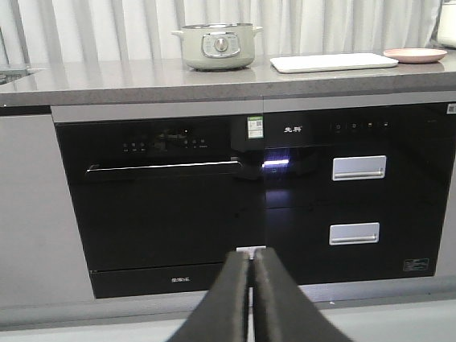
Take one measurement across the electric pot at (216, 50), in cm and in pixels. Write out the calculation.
Physical size ≈ 13.0 cm
Opposite edges: (216, 24), (217, 68)
Size in pixels = √((217 − 216)² + (68 − 24)²) = 44 px
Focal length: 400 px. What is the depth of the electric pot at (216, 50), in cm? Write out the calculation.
Depth = focal length × physical size / size in pixels = 400 × 13.0 / 44 = 118.2 cm
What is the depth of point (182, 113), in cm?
112.1
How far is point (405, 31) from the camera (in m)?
1.666
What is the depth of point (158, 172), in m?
1.166
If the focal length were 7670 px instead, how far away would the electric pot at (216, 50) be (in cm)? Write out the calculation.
Depth = focal length × physical size / size in pixels = 7670 × 13.0 / 44 = 2266.1 cm
